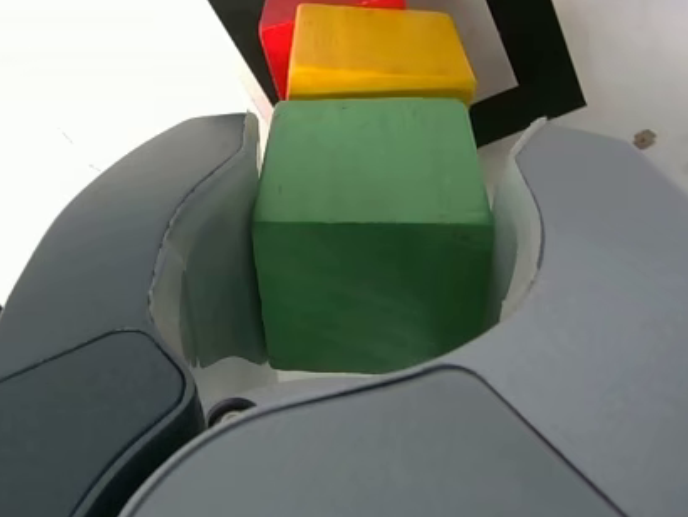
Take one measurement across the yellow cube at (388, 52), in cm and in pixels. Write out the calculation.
Physical size ≈ 3.8 cm
Opposite edges: (293, 50), (466, 55)
Size in pixels = √((466 − 293)² + (55 − 50)²) = 173 px
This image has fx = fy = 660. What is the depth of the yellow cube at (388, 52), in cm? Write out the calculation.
Distance from the camera = focal length × physical size ÷ size in pixels = 660 × 3.8 ÷ 173 = 14.5 cm
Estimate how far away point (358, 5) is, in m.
0.174
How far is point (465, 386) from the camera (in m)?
0.060
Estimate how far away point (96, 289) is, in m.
0.080
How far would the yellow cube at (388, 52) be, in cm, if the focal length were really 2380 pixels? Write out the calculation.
Distance from the camera = focal length × physical size ÷ size in pixels = 2380 × 3.8 ÷ 173 = 52.3 cm
